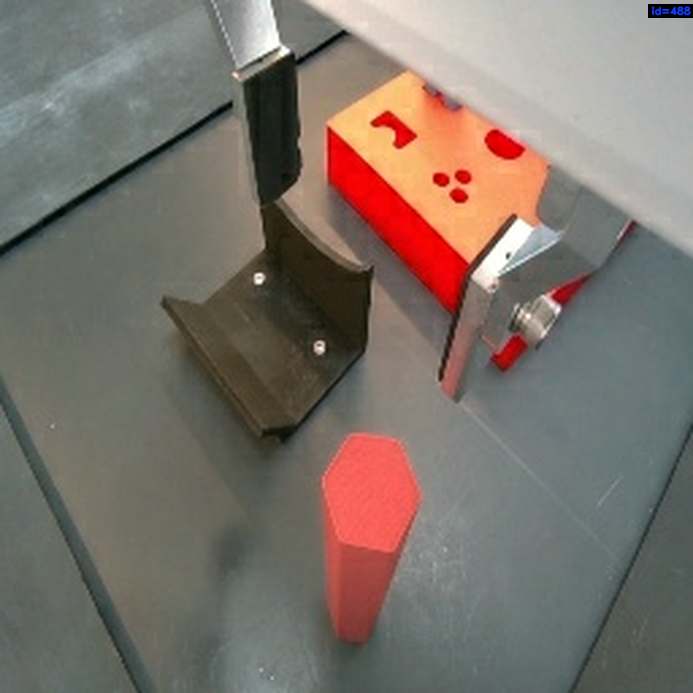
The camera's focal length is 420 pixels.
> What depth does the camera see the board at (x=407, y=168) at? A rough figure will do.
The distance from the camera to the board at (x=407, y=168) comes out to 36 cm.
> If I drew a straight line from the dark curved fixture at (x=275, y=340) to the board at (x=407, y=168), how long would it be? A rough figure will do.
The distance of the dark curved fixture at (x=275, y=340) from the board at (x=407, y=168) is about 16 cm.
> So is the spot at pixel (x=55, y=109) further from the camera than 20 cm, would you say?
Yes
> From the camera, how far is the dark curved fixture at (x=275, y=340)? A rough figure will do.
The range from the camera to the dark curved fixture at (x=275, y=340) is 34 cm.
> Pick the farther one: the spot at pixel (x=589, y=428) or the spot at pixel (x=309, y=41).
Between the spot at pixel (x=589, y=428) and the spot at pixel (x=309, y=41), the more distant from the lens is the spot at pixel (x=309, y=41).
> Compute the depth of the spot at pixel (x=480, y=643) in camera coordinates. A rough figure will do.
The spot at pixel (x=480, y=643) sits 25 cm from the camera.
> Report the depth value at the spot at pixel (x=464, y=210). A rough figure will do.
Looking through the camera, the spot at pixel (x=464, y=210) is about 34 cm away.
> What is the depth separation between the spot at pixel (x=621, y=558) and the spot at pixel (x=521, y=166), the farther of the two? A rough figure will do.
The spot at pixel (x=521, y=166) is more remote from the camera than the spot at pixel (x=621, y=558) by 9 cm.
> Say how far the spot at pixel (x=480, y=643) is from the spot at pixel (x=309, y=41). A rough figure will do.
Between the spot at pixel (x=480, y=643) and the spot at pixel (x=309, y=41), the distance is 52 cm.
